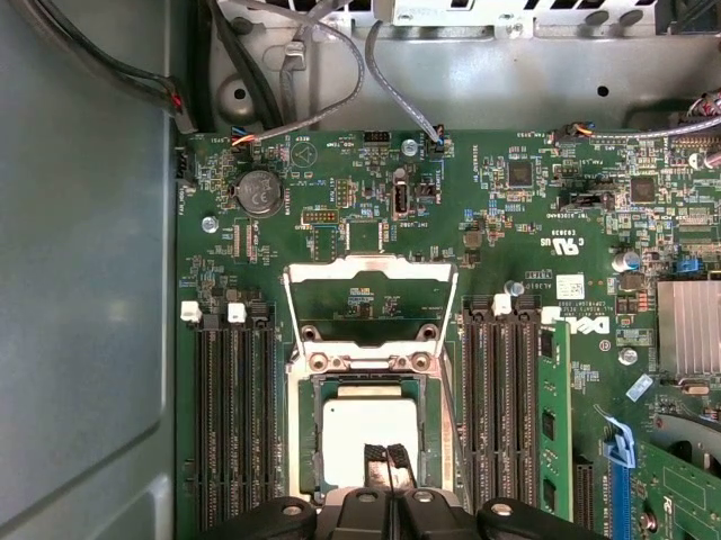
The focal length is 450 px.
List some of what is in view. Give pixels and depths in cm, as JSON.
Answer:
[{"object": "cpu cover", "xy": [370, 266], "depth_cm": 15.4}]

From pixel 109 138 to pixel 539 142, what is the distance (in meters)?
0.183

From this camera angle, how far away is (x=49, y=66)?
13.0cm

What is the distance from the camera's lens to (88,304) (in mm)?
147

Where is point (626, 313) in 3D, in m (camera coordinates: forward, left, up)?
(0.206, -0.124, -0.018)

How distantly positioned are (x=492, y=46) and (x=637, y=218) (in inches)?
4.41

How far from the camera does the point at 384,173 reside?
210mm

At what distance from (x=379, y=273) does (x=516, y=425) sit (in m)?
0.093

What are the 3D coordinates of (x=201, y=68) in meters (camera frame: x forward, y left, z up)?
(0.227, 0.082, 0.107)

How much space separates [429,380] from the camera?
0.206 meters

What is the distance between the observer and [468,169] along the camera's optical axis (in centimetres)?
21.0

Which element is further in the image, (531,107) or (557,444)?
(531,107)

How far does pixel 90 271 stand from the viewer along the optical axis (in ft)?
0.488

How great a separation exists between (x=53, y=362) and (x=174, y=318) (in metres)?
0.079

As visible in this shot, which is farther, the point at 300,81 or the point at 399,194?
the point at 300,81

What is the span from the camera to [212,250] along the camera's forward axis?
0.688ft

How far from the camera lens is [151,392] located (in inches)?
7.51

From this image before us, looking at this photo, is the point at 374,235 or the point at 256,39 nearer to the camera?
the point at 374,235
